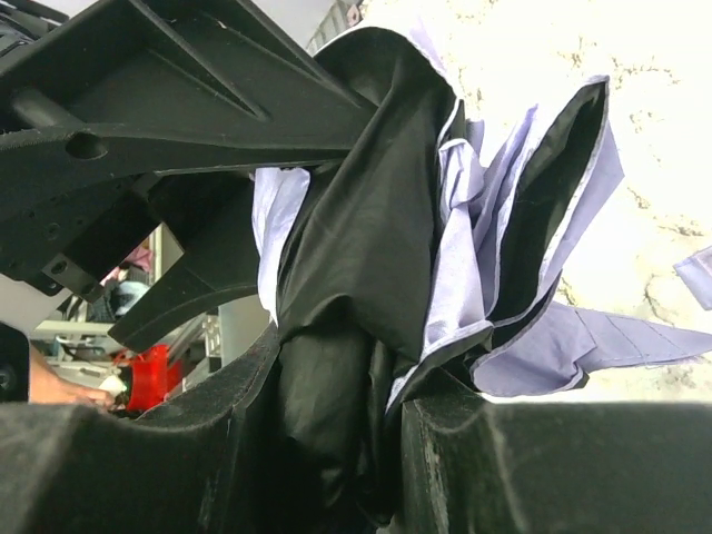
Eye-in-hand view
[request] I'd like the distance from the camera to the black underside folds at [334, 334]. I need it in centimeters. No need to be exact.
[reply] 9 centimetres.
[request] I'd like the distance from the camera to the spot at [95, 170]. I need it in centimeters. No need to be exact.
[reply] 11 centimetres.
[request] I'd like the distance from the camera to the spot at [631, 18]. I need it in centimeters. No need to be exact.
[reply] 31 centimetres.
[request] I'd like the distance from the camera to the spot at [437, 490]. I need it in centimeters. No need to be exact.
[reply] 5 centimetres.
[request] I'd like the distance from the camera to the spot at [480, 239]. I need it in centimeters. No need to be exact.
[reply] 12 centimetres.
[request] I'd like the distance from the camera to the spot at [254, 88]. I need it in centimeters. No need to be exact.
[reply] 12 centimetres.
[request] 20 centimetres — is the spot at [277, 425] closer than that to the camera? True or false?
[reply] True.
